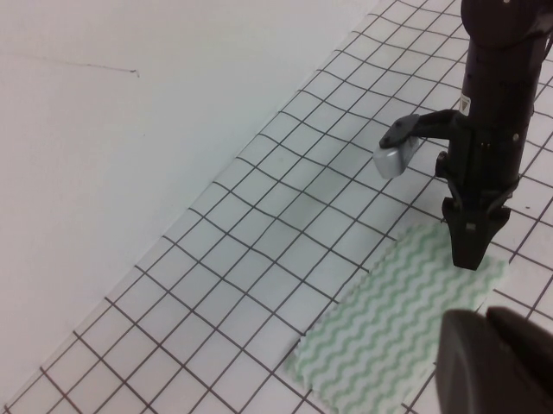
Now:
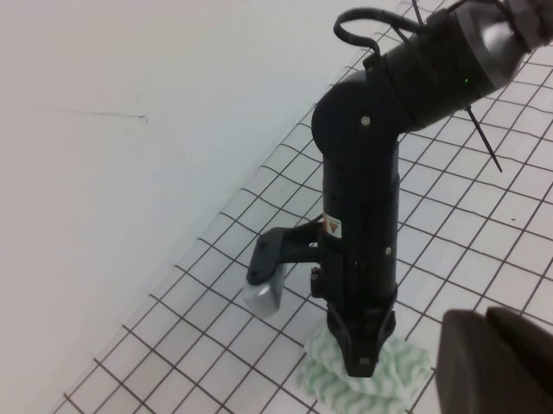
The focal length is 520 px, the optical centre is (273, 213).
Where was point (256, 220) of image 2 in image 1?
[252, 192]
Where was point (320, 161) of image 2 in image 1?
[323, 132]
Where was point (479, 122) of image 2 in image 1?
hidden
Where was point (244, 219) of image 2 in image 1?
[239, 190]
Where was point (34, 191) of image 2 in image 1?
[11, 150]
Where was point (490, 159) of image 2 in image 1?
hidden
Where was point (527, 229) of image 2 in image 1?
[541, 217]
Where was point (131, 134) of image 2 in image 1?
[121, 91]
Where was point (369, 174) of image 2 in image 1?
moved
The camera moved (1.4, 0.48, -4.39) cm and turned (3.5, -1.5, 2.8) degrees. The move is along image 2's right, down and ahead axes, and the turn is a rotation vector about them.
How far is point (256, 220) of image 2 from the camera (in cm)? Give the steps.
In image 1: (252, 192)
Lens distortion: small
Without the rotation = (252, 192) rotated by (-3.5, 1.5, -2.8) degrees = (265, 224)
Shift in x = 265 − 256 = 9 px, too small to triangulate
Depth by eye ≈ 71.4 cm
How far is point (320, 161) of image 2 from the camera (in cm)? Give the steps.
In image 1: (323, 132)
Lens distortion: small
Without the rotation = (323, 132) rotated by (-3.5, 1.5, -2.8) degrees = (333, 161)
Shift in x = 333 − 320 = 13 px
Pixels from centre = 333 − 273 = 60 px
Depth = (focal length × move right − pixels from centre × move ahead) ÷ shift = (520 × 1.4 − 60 × (-4.39)) ÷ 13 = (728 − (-263.4)) ÷ 13 = 991.4 ÷ 13 = 76.3 cm
